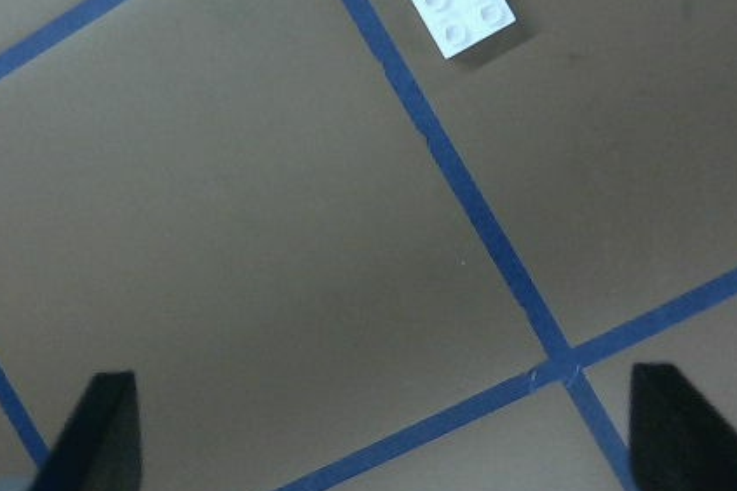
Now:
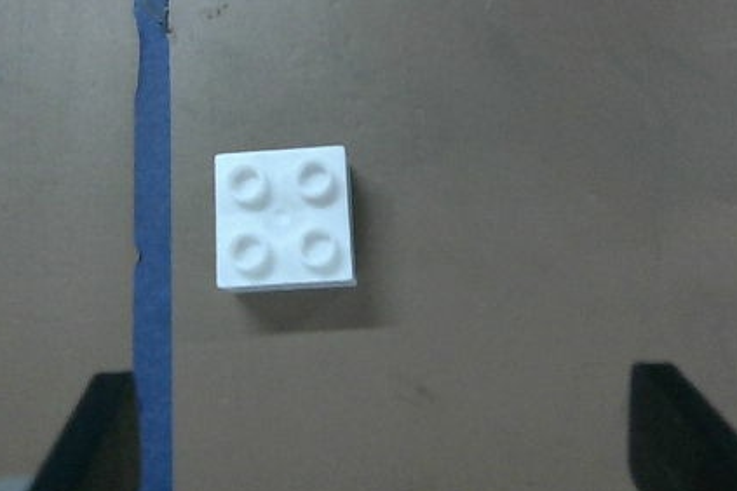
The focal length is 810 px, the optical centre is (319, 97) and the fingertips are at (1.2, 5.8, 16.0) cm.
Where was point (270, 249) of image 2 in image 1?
[465, 26]
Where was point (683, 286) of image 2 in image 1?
out of view
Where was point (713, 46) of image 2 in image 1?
out of view
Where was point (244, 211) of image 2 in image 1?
[440, 14]
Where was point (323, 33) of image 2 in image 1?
out of view
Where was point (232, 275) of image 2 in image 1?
[451, 49]
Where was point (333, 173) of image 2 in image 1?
out of view
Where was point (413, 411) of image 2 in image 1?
[572, 69]
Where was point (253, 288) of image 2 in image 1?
[465, 50]
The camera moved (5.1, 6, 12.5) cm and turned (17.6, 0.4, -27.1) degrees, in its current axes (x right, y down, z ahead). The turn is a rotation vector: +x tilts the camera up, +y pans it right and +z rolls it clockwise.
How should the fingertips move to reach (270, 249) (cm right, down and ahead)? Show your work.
Match in image 1: (465, 26)
Lens distortion: small
Corrected for the turn = (465, 26) rotated by (-17.6, -0.4, 27.1) degrees = (421, 345)
Parallax in x = 421 - 270 = 151 px
Pixels from centre = 421 - 319 = 102 px
Depth = (focal length * move right - pixels from centre * move ahead) / parallax = (810 * 5.1 - 102 * 12.5) / 151 = (4131 - 1275) / 151 = 2856 / 151 = 18.9 cm
Right of the camera = (x - centre x) * depth / focal length = (270 - 319) * 18.9 / 810 = -1.1 cm
Down from the camera = (y - centre y) * depth / focal length = (249 - 97) * 18.9 / 810 = 3.5 cm
From the fingertips = (right, down, depth) - fingertips = (-1.1, 3.5, 18.9) - (1.2, 5.8, 16.0) = (-2.3, -2.3, 2.9) cm
If I closed now, would that point be between the fingertips? no
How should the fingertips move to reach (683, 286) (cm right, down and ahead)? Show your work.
Match in image 1: out of view, so can't triangulate
Depth by eye: about 19.4 cm
Right of the camera = (x - centre x) * depth / focal length = (683 - 319) * 19.4 / 810 = 8.7 cm
Down from the camera = (y - centre y) * depth / focal length = (286 - 97) * 19.4 / 810 = 4.5 cm
From the fingertips = (right, down, depth) - fingertips = (8.7, 4.5, 19.4) - (1.2, 5.8, 16.0) = (7.5, -1.3, 3.4) cm
If I closed now, would that point be between the fingertips? no
